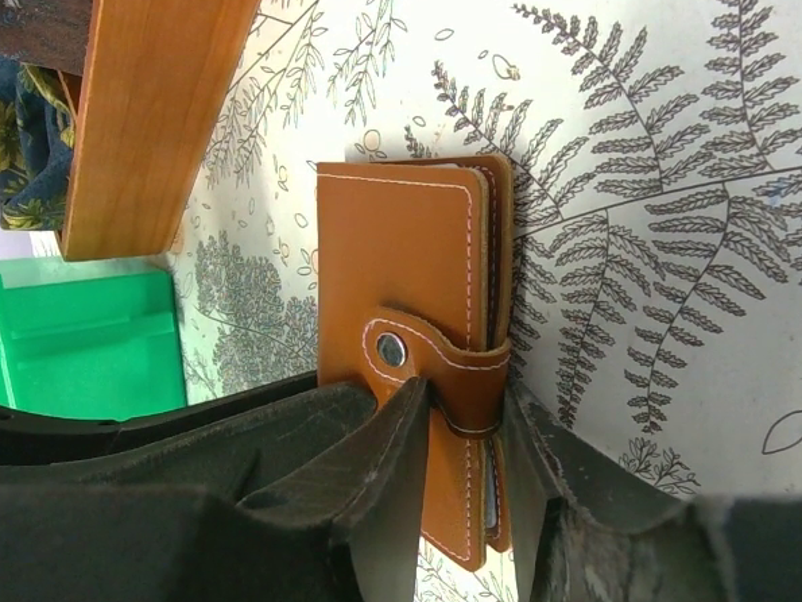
- the green plastic tray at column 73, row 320 or the brown card holder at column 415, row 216 closer to fingers
- The brown card holder is the closer one.
